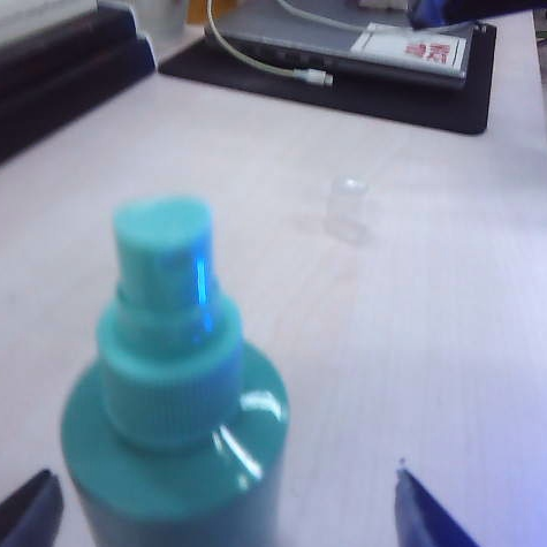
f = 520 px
<question>Tell me the end-effector-frame translation to the sprayer at (173, 426). Reply in plain English.</question>
<answer>Go 0.8 centimetres to the left, 1.5 centimetres up and 0.0 centimetres forward.</answer>
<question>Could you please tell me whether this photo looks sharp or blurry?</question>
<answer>The photo looks rather soft and blurry, with a bright bluish glare toward the right.</answer>
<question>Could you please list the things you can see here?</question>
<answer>I can see a teal spray bottle, a small clear object, a white cable, a grey laptop-like device, a black mat, some dark stacked items and a pale table.</answer>
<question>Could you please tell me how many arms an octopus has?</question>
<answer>Eight arms</answer>
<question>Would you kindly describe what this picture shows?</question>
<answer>A teal spray bottle stands in the foreground on a pale table, with a small clear object behind it and a laptop-like grey device on a black mat in the background.</answer>
